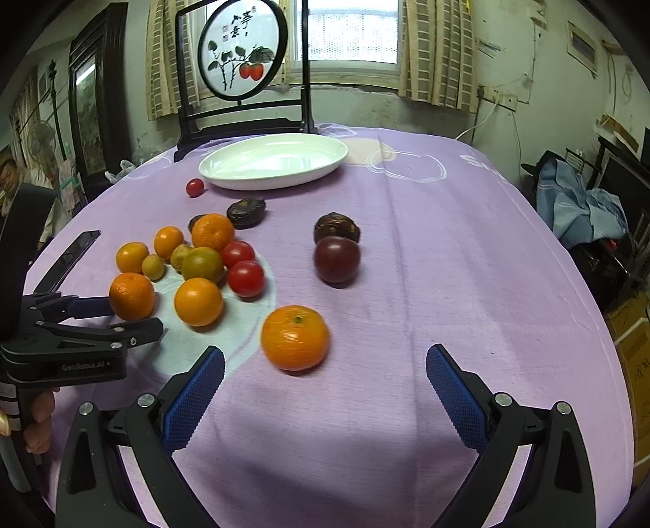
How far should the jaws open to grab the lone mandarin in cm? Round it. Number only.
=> 4
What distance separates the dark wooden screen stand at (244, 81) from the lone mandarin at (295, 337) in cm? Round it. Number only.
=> 59
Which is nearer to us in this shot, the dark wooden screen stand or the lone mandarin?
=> lone mandarin
